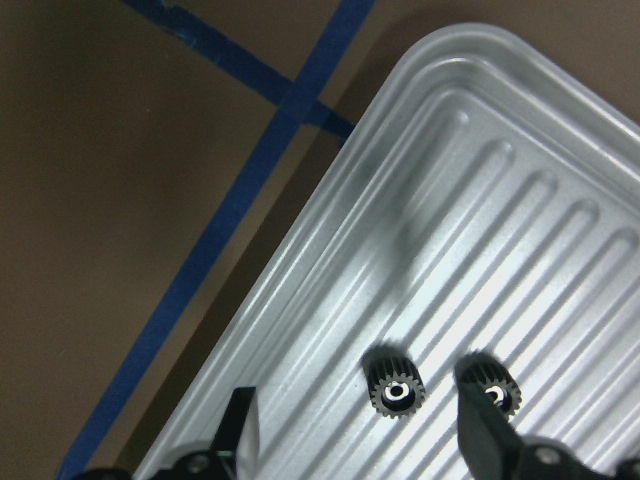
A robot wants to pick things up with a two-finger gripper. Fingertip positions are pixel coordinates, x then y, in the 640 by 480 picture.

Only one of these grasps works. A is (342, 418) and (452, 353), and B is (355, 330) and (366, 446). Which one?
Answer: A

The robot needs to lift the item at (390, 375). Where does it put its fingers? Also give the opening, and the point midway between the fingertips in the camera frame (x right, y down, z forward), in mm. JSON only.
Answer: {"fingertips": [[386, 325], [404, 441]], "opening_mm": 54, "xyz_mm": [30, 59, 188]}

